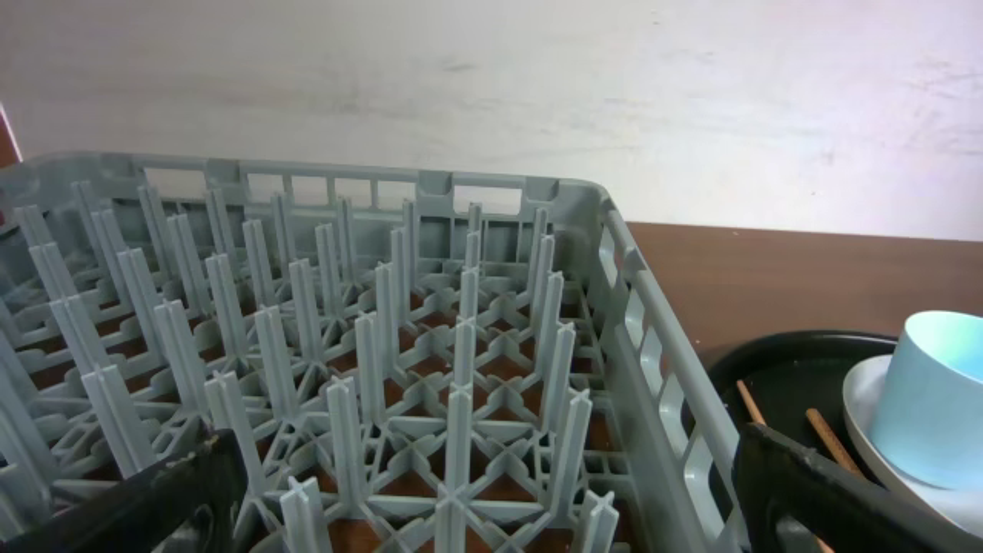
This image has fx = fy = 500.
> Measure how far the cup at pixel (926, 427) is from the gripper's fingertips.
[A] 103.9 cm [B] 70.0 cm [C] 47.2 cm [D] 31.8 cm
D
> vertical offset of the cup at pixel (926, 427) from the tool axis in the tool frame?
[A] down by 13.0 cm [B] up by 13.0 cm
A
